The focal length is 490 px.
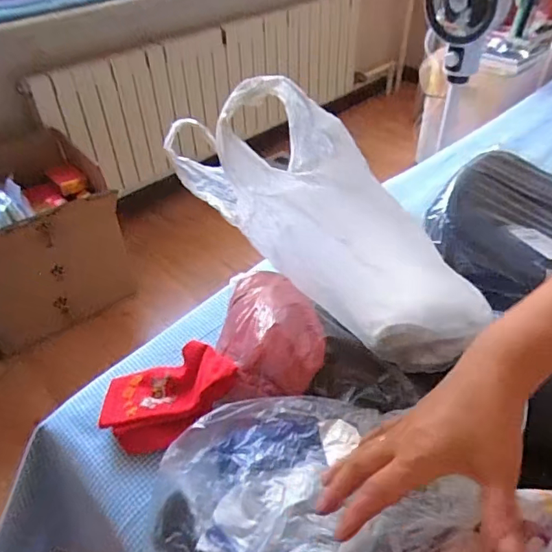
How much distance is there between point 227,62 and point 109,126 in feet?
1.829

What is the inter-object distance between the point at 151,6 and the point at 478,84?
3.349 feet

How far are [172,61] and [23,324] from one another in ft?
3.220

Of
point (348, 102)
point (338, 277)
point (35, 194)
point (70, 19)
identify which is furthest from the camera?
point (348, 102)

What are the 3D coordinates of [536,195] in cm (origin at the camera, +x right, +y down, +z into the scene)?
(35.7, -11.0, 67.1)

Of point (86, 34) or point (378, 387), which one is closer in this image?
point (378, 387)

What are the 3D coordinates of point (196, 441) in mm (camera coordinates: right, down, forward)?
(-77, 161, 475)

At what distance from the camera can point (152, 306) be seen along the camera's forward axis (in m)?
1.535

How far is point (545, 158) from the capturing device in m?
0.988

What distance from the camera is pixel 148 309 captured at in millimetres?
1531

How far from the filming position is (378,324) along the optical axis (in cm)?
49.6

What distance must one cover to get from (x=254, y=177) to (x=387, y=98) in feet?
7.687

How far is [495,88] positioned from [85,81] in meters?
1.257

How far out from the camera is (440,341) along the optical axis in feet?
1.661

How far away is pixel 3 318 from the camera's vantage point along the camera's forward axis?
1172 millimetres

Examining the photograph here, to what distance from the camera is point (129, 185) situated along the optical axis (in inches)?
63.93

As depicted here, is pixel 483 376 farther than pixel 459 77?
No

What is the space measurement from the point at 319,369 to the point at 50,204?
3.120ft

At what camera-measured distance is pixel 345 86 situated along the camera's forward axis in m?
2.653

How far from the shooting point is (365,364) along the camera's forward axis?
51.4cm

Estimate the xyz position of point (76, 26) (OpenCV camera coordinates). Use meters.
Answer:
(-0.588, -0.737, 1.447)

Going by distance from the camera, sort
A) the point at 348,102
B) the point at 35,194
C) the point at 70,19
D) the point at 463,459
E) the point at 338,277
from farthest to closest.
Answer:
the point at 348,102
the point at 70,19
the point at 35,194
the point at 338,277
the point at 463,459
